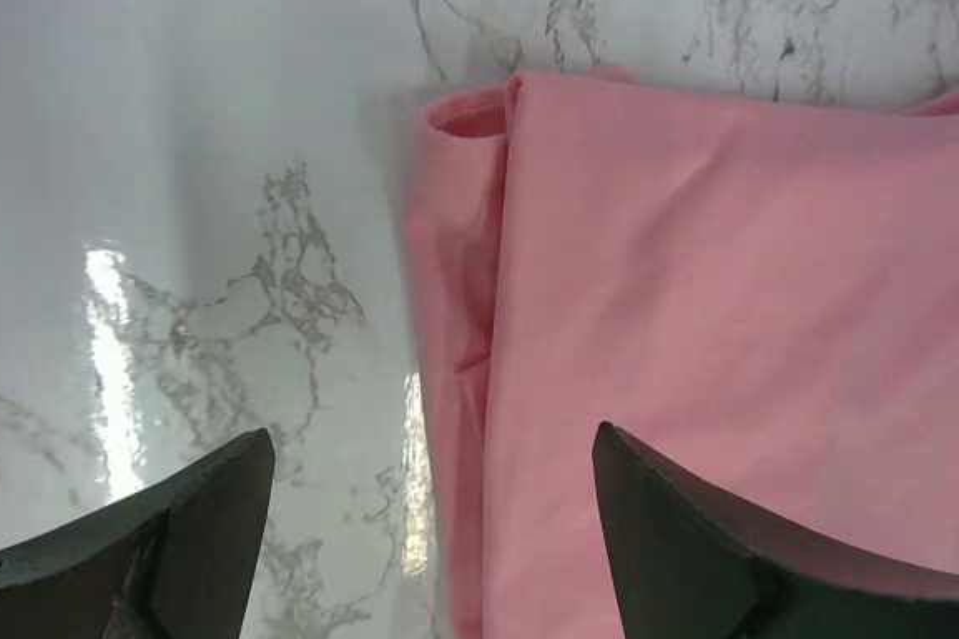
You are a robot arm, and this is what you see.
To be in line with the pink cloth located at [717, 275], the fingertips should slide 3.4 inches to the right.
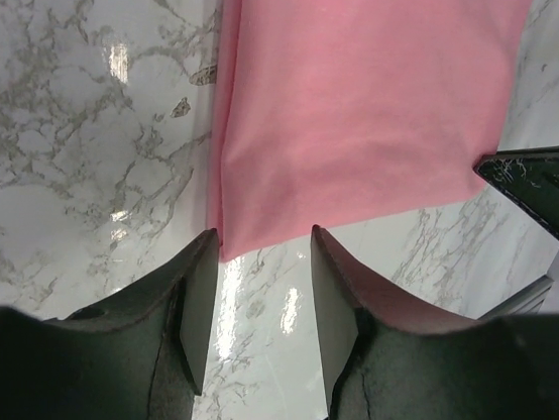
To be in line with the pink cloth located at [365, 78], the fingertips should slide 1.8 inches to the right.
